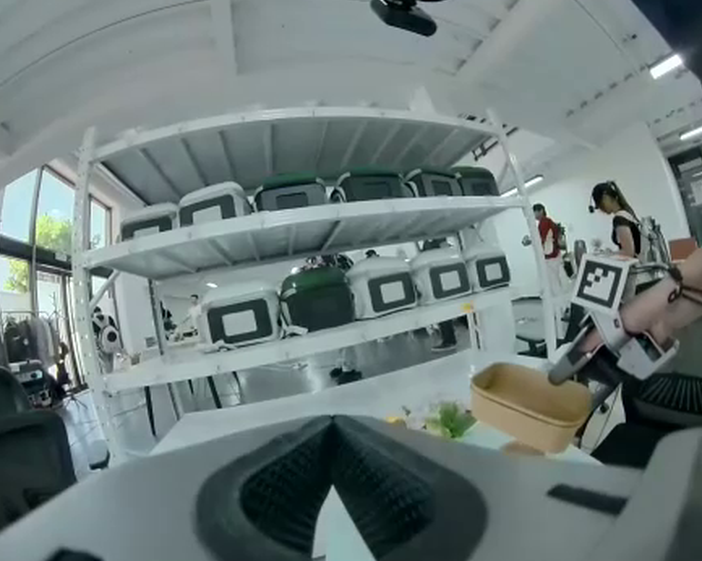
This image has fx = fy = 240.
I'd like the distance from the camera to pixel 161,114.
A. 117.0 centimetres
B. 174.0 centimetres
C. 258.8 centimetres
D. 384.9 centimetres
A
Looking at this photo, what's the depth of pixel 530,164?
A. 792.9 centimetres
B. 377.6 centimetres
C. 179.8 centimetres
B
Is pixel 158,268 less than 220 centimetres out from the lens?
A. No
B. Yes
B
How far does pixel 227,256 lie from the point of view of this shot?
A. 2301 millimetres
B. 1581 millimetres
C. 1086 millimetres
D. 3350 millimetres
C
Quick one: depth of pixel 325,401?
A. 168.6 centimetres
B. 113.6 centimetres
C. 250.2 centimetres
B
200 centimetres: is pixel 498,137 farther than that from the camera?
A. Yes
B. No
B
